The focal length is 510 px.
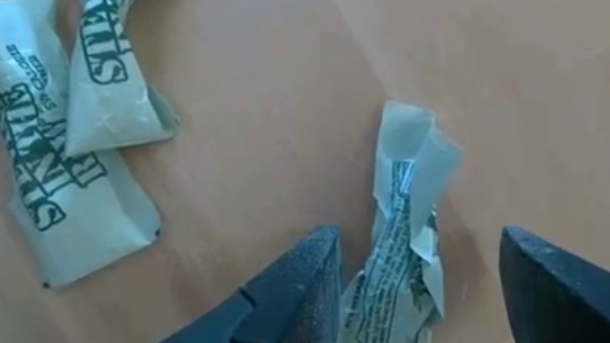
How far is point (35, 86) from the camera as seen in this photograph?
115 mm

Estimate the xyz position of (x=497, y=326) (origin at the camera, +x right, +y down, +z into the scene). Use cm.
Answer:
(4.3, 3.5, 10.9)

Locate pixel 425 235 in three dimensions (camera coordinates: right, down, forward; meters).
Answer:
(0.025, 0.013, 0.104)

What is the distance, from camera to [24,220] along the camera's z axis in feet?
0.386

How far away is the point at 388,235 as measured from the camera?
107 mm

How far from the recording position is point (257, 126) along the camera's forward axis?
4.54 inches

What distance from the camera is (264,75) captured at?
115 millimetres

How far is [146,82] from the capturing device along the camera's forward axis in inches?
4.64

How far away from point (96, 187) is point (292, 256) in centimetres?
5.1

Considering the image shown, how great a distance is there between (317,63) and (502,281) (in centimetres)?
6.1

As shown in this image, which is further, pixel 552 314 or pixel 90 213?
pixel 90 213

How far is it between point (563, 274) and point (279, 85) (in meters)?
0.070

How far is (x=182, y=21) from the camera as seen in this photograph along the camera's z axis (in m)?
0.117

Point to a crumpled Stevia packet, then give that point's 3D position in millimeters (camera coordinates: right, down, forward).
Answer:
(400, 248), at (20, 16, 106)

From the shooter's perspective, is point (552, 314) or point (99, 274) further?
point (99, 274)

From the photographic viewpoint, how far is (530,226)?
107mm

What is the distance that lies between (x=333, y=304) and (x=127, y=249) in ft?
0.164
